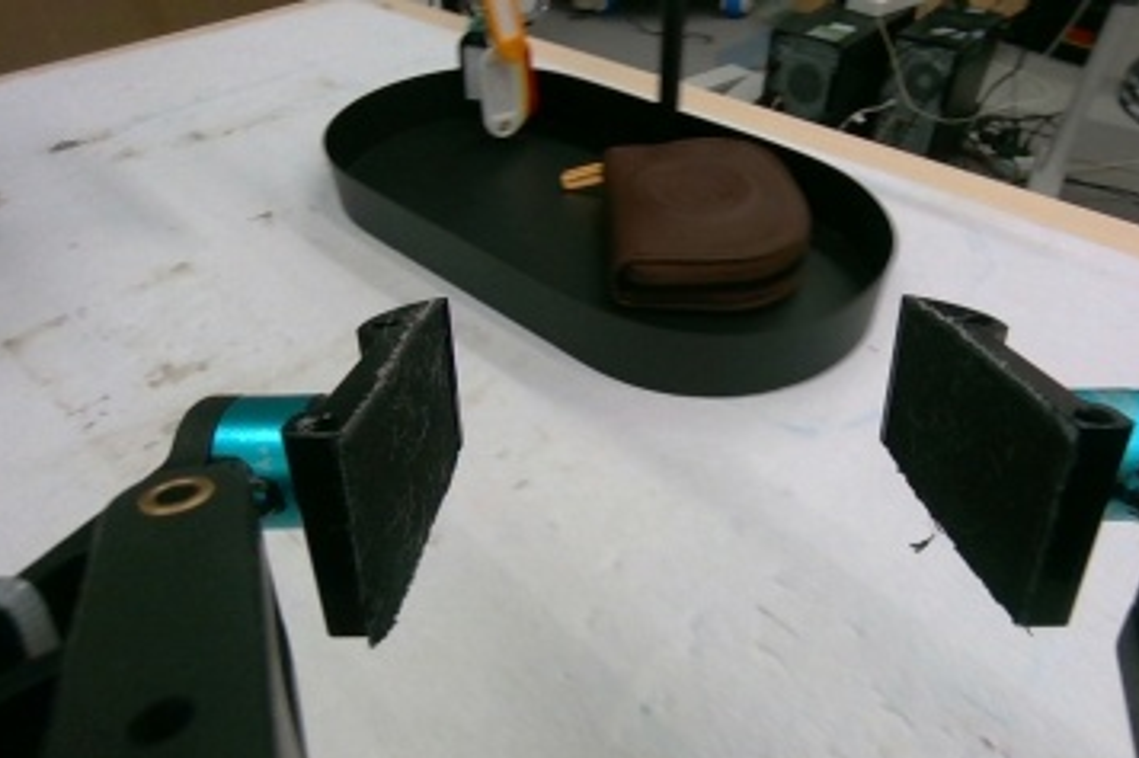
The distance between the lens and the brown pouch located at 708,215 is 29.0 cm.
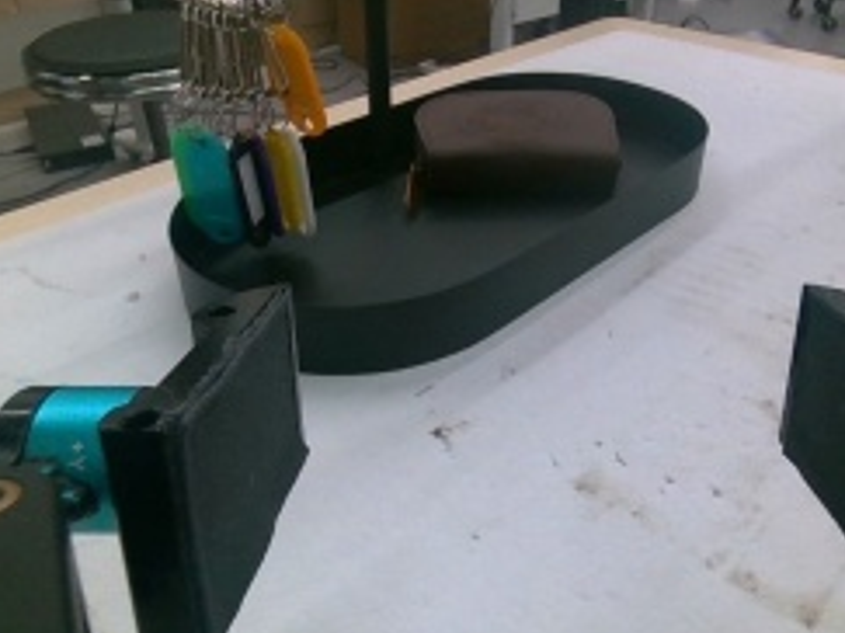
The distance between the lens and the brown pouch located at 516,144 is 38.1 cm.
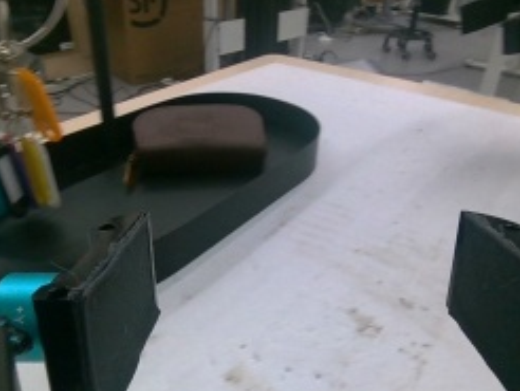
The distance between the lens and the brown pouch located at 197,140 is 36.0 cm.
